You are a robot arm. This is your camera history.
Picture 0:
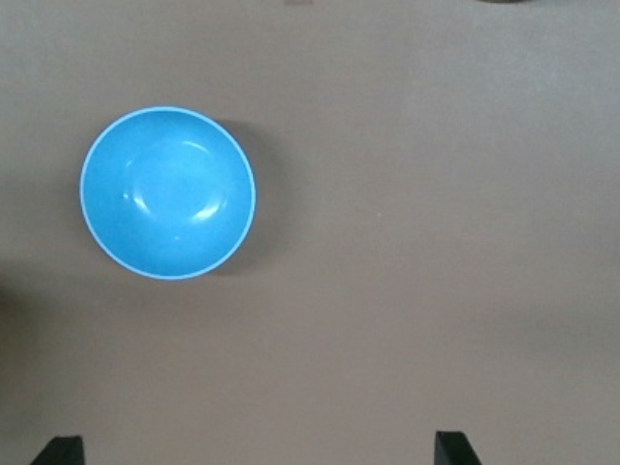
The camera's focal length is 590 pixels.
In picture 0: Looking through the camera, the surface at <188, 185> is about 50.2 centimeters away.
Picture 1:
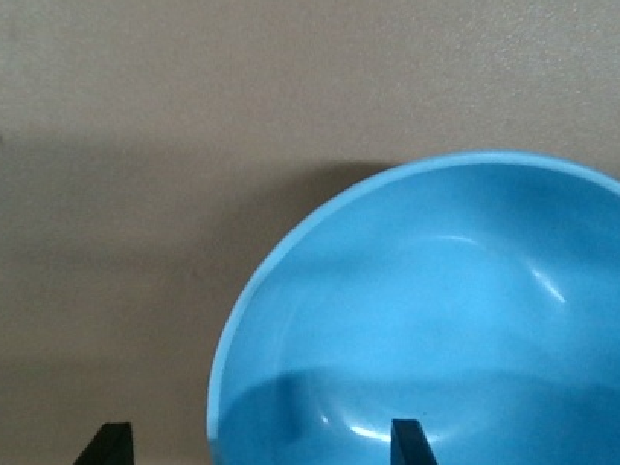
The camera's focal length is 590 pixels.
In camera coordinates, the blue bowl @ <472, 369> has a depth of 20.0 centimeters.
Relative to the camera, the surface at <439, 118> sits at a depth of 18.9 centimeters.
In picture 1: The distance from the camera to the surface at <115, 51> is 18.0 centimeters.
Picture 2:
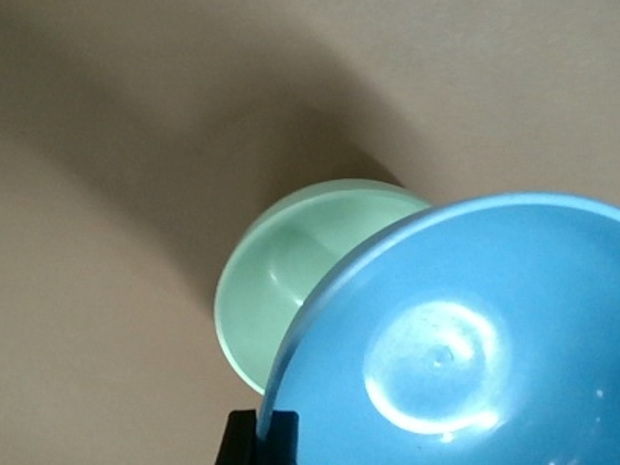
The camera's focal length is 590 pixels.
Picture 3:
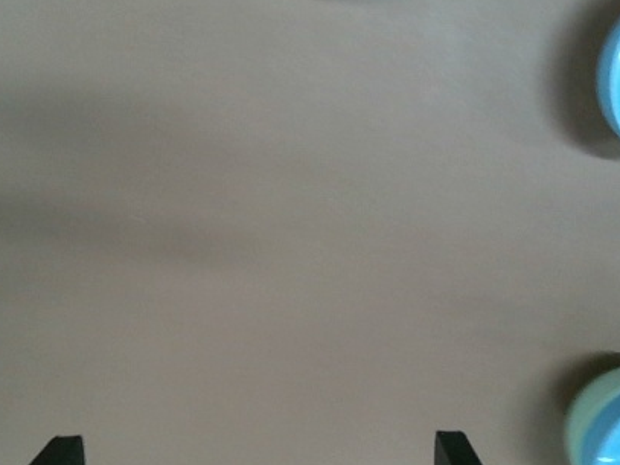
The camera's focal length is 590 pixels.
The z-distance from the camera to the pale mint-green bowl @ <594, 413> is 48.6 centimeters.
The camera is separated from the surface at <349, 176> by 46.0 centimeters.
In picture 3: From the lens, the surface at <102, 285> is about 46.4 centimeters away.
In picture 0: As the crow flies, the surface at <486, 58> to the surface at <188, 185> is 27.3 centimeters.
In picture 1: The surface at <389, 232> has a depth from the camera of 18.3 centimeters.
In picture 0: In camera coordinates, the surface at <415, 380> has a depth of 55.2 centimeters.
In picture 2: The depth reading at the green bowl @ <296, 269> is 32.2 centimeters.
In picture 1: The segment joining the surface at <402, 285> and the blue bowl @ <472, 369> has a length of 3.8 centimeters.
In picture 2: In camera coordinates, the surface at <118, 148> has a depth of 29.9 centimeters.
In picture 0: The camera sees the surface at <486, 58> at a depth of 49.3 centimeters.
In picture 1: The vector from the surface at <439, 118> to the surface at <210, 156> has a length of 7.4 centimeters.
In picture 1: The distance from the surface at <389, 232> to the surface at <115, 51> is 10.2 centimeters.
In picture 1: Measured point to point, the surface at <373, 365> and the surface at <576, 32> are 12.5 centimeters apart.
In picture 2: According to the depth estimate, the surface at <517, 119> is 31.1 centimeters from the camera.
